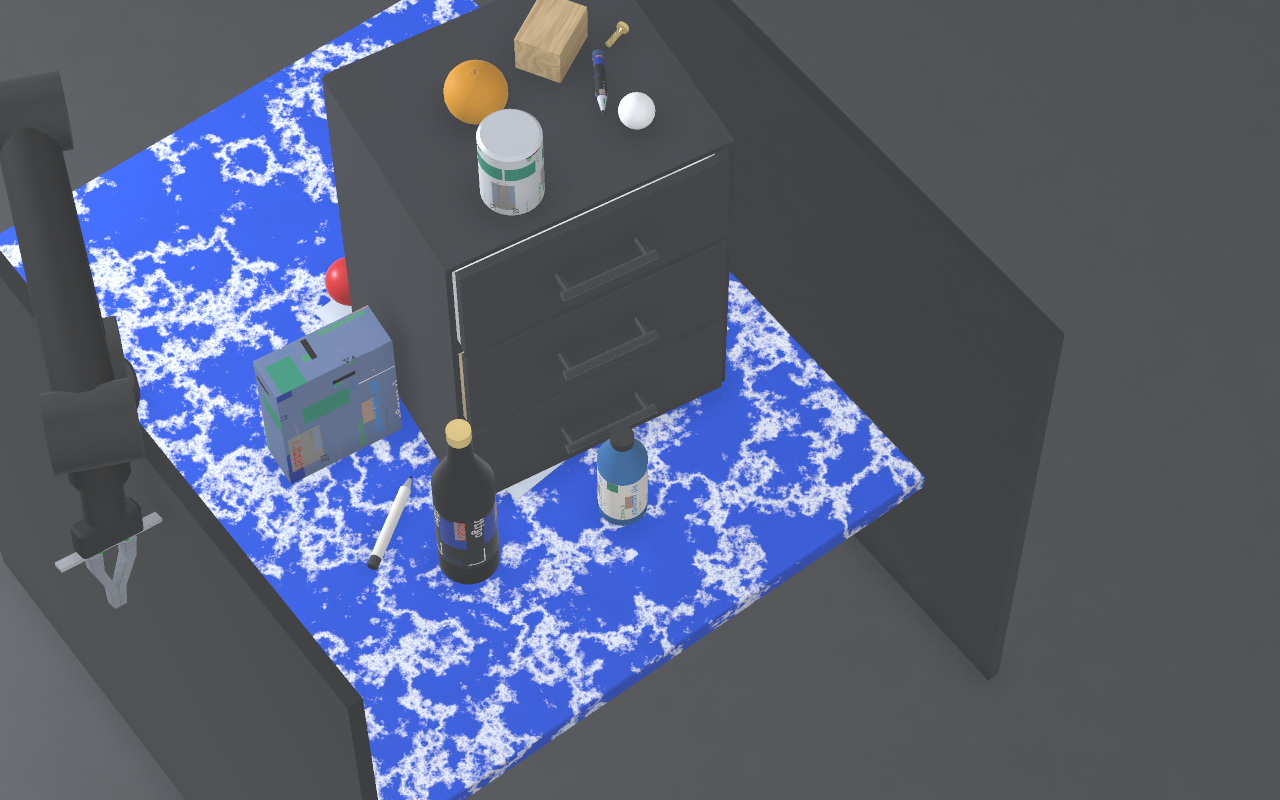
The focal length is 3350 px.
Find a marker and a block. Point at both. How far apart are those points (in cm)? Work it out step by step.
Marker: at (600, 78), depth: about 389.5 cm
Block: at (551, 38), depth: about 387.4 cm
Difference in the image plane: about 7.2 cm
Depth difference = 389.5 - 387.4 = 2.1 cm
Total distance = sqrt(difference in the image plane^2 + depth difference^2) = sqrt(7.2^2 + 2.1^2) = 7.5 cm
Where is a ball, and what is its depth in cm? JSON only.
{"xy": [636, 110], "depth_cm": 383.8}
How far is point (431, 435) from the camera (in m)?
4.208
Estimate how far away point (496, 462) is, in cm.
413.6
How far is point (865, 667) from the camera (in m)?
4.928
